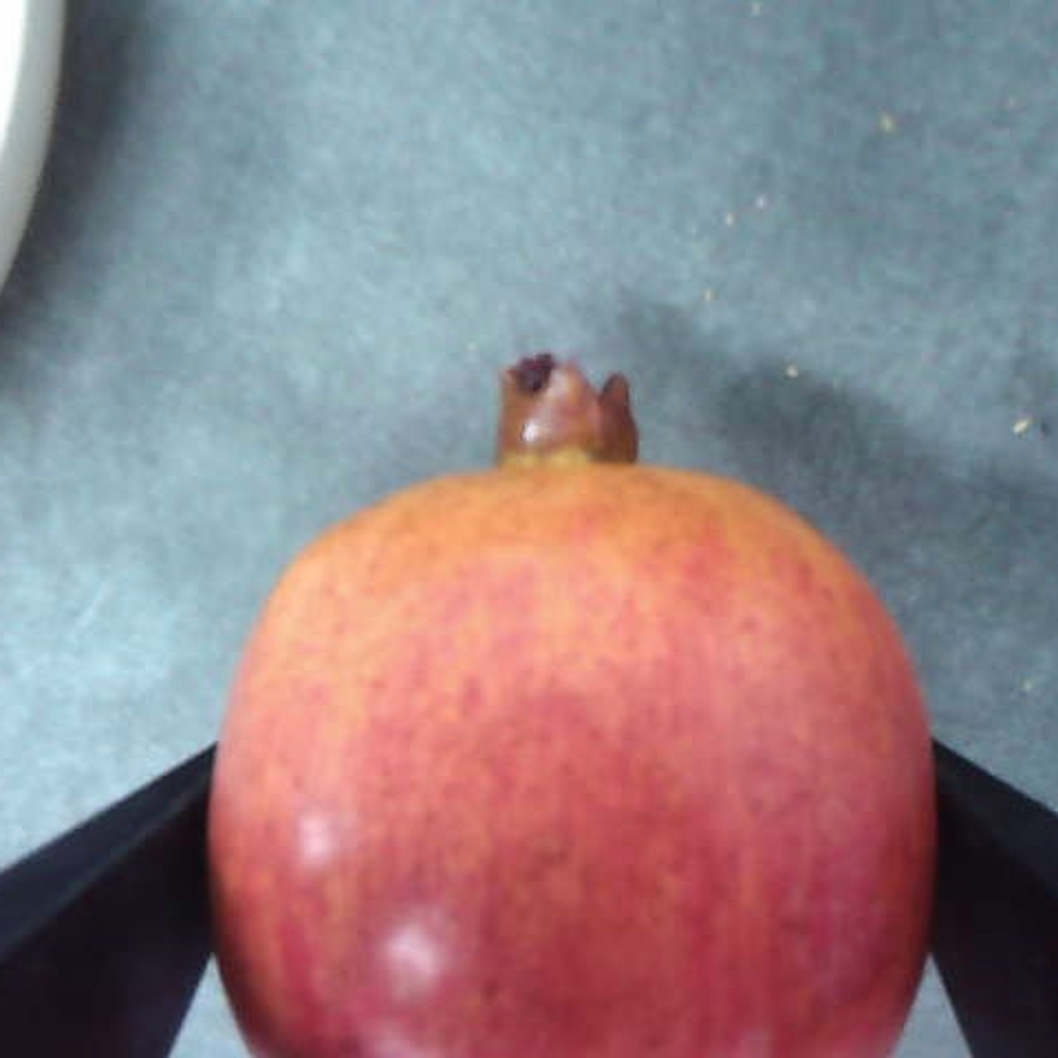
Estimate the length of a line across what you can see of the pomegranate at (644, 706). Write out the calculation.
True size ≈ 6.3 cm
Edges: (230, 706), (922, 706)
Size in pixels = 922 − 230 = 692 px
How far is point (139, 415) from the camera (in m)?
0.160
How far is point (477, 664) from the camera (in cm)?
7.9
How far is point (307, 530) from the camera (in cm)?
15.5
